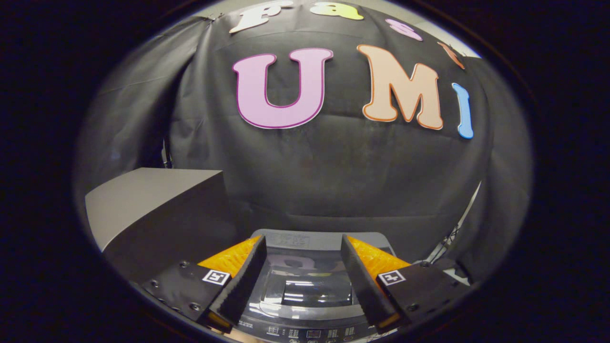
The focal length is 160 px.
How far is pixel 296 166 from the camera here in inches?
18.35

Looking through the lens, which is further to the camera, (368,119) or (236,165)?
(236,165)

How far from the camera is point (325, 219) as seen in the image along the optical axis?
534mm

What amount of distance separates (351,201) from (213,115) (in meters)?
0.583

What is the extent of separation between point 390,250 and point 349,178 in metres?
0.269

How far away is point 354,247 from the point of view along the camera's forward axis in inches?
4.74

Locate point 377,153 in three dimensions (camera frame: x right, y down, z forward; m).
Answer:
(0.202, -0.082, 0.427)

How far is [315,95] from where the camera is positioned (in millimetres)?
361

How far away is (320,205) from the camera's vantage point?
0.512 m

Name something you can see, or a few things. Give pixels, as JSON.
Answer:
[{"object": "washing machine", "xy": [310, 305]}]

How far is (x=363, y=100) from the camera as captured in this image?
0.356 metres

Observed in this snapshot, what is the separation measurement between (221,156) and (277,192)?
24.8cm

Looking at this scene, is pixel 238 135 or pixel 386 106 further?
pixel 238 135

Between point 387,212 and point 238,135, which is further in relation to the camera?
point 387,212

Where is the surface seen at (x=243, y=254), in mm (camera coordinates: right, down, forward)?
(-53, 70, 103)

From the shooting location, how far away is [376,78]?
0.310 m

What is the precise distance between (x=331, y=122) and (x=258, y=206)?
1.375 ft

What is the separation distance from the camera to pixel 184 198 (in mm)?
165
